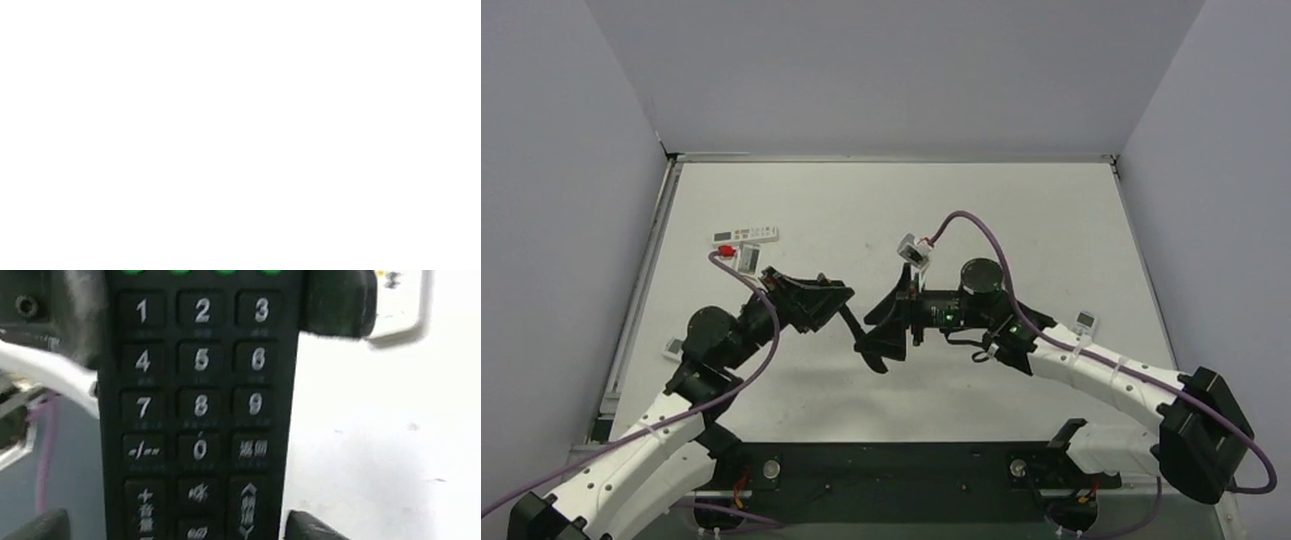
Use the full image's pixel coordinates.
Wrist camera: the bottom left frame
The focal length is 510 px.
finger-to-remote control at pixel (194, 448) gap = 1.2 inches
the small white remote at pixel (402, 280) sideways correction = right 7.8 inches
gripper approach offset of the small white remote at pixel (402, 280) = 13.1 inches
